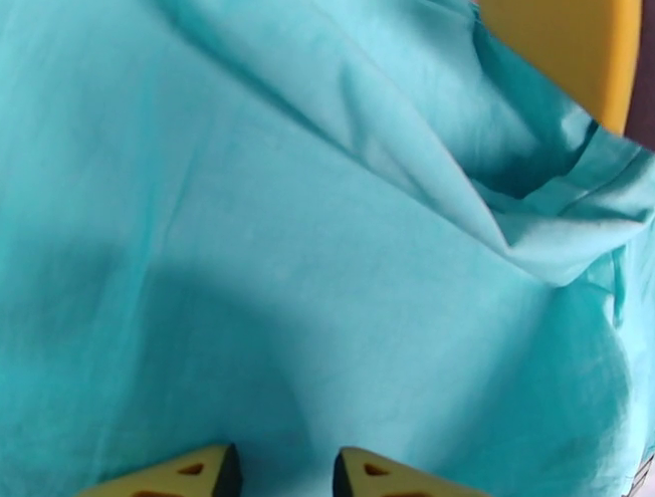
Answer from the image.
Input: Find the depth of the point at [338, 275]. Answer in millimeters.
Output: 98 millimeters
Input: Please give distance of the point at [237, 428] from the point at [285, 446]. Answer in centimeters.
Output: 1.4 centimeters
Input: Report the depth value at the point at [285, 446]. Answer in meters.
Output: 0.097 meters
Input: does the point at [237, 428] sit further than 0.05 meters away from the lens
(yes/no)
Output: yes
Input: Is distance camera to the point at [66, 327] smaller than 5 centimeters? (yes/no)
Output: no
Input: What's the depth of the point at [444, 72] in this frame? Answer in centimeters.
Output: 12.0 centimeters
